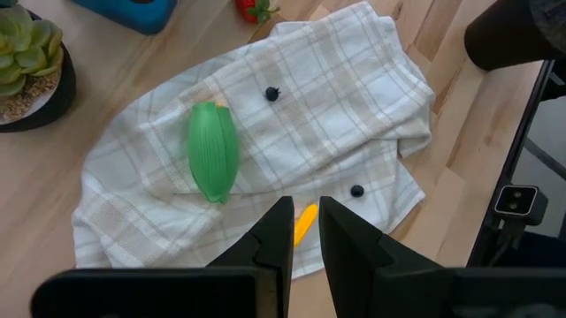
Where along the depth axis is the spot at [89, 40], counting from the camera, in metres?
Around 0.278m
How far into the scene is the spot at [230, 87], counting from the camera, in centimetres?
Around 28.6cm
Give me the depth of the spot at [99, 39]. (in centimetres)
Around 28.1cm
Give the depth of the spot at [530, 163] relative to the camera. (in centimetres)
Around 162.7cm
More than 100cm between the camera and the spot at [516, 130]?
No
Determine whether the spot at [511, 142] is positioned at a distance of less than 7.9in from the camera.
No
